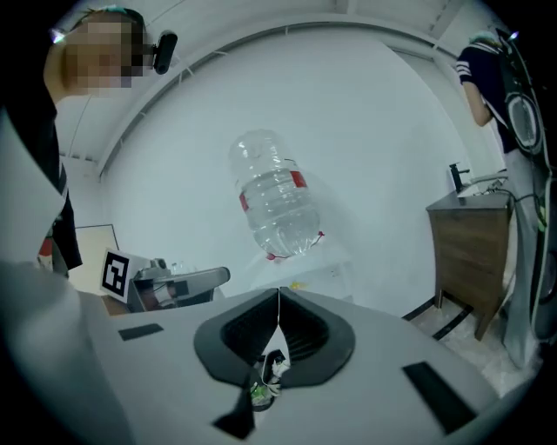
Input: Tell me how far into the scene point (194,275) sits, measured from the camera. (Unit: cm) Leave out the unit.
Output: 15.0
